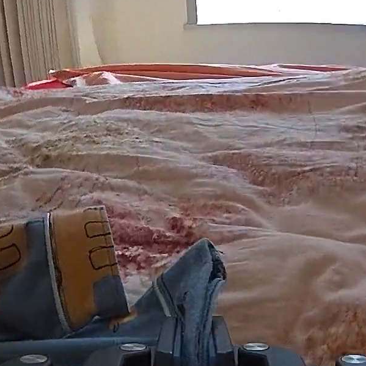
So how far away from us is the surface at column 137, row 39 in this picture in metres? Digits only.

2.77

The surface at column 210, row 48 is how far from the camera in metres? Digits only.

2.74

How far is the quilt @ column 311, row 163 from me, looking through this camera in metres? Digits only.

0.40

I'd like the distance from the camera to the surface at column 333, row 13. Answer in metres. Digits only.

3.12

